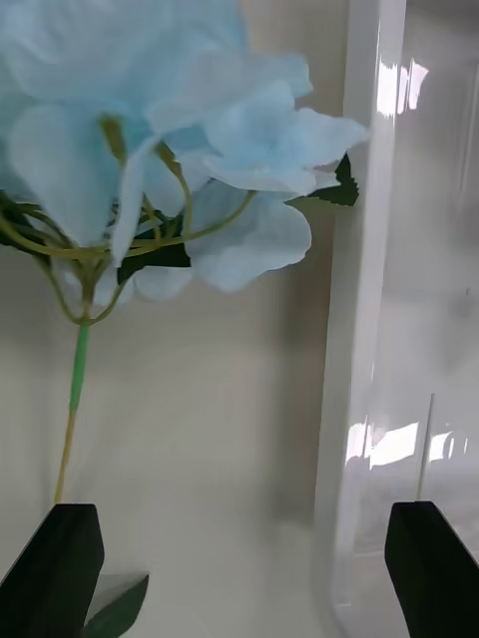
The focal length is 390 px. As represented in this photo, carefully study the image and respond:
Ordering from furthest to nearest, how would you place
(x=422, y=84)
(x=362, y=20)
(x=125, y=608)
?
(x=125, y=608)
(x=422, y=84)
(x=362, y=20)

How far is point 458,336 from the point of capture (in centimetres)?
22.8

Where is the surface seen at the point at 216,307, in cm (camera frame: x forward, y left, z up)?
(20.2, 0.9, 0.7)

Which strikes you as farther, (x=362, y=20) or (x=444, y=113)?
(x=444, y=113)

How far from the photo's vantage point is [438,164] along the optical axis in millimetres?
205

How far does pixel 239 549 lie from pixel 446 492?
0.454 feet

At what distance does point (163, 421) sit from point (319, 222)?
13.4 cm

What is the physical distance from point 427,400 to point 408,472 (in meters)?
0.048

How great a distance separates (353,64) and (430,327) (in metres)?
0.142

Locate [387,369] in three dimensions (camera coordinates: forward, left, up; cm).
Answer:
(22.5, -8.8, -2.8)

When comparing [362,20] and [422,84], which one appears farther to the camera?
[422,84]

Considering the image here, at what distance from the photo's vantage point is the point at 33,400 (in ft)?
0.638

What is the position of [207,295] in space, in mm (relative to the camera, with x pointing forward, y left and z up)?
(200, 14, 13)

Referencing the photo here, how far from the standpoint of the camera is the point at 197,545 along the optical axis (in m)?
0.231

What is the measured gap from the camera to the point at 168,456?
21.5cm

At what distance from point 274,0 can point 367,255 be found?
0.409 ft

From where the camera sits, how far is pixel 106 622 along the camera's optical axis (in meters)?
0.225

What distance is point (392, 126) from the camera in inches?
6.38

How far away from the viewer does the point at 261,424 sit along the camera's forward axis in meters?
0.222

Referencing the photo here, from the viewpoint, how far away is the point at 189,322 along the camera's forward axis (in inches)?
7.92

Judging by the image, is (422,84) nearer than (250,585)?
Yes

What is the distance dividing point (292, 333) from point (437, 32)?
0.166 m

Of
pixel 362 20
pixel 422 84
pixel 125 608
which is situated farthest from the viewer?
pixel 125 608
